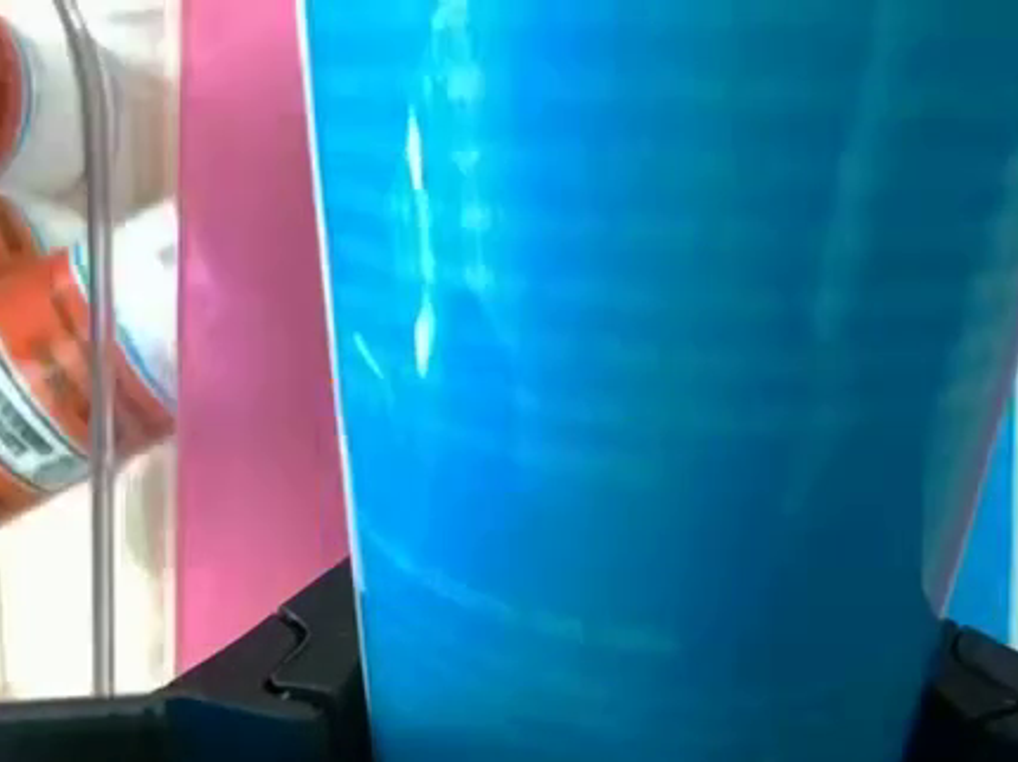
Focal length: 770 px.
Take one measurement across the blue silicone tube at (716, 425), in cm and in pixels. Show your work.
Actual span ≈ 4.7 cm
Endpoints: (342, 425), (993, 425)
Span in pixels = 993 - 342 = 651 px
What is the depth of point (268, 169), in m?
0.15
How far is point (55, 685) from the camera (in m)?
0.25
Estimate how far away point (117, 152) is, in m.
0.22
